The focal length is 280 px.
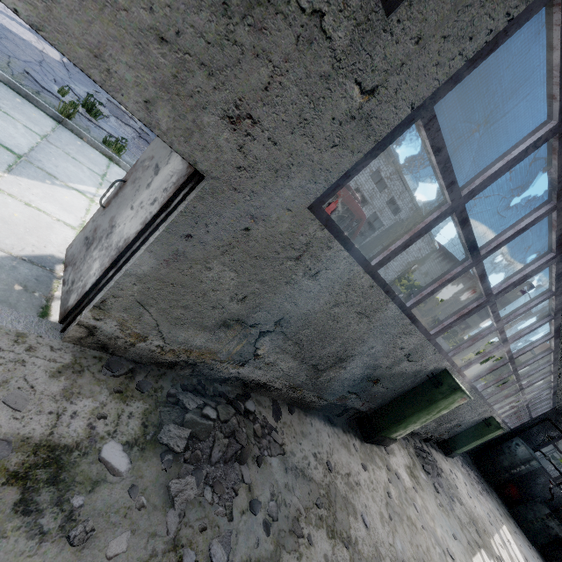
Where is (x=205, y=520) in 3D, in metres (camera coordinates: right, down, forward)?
(-0.73, 2.32, 2.72)

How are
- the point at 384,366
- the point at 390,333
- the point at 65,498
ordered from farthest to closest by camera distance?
the point at 384,366 → the point at 390,333 → the point at 65,498

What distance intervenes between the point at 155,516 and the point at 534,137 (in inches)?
200

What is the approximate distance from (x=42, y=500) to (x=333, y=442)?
4.72 meters

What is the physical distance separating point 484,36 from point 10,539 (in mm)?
4652

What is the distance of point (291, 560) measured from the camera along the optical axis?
3.14 meters

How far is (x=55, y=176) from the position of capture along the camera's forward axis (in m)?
4.46

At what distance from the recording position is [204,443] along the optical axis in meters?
3.08

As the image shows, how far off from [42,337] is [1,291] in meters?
0.64

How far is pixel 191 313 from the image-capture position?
3.02m

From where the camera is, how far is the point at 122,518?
88.2 inches

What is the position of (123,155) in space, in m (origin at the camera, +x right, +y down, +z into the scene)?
(-3.85, -3.06, 6.87)

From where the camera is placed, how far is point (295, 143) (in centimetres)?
217

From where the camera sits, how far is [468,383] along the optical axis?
7.65 m

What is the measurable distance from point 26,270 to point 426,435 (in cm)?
1231

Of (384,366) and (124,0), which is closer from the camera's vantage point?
(124,0)

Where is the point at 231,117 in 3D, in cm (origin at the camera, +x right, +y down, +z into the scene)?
(-34, -112, 193)

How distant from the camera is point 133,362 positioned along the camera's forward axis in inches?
127

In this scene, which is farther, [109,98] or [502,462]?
[502,462]

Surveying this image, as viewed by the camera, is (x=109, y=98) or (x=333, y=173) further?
(x=109, y=98)

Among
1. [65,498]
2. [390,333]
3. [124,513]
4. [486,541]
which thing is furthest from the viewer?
[486,541]

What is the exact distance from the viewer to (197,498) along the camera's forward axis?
2791 mm

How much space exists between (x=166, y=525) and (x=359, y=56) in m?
3.98
